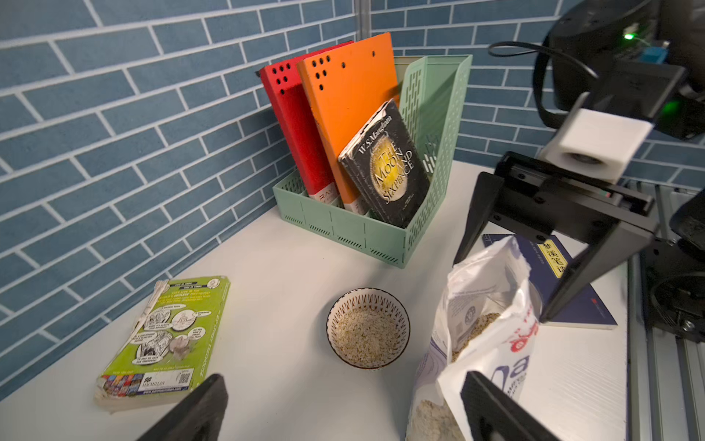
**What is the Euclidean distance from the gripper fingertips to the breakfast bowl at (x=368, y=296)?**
Around 0.287 m

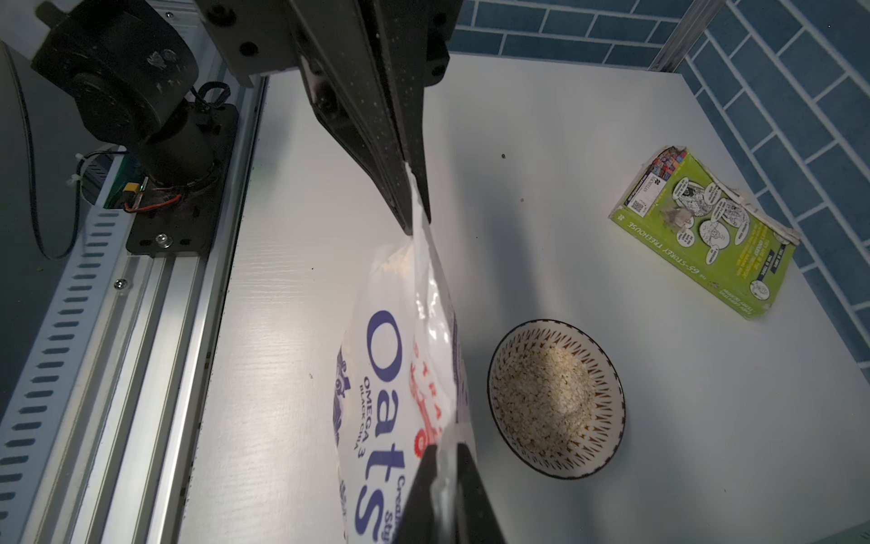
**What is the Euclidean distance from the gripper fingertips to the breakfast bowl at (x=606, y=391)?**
Around 0.233 m

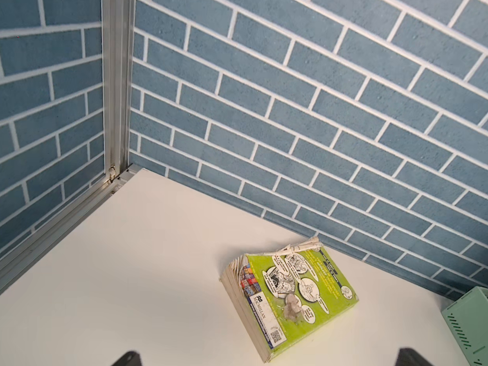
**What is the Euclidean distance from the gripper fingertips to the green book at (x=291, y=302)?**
Around 0.282 m

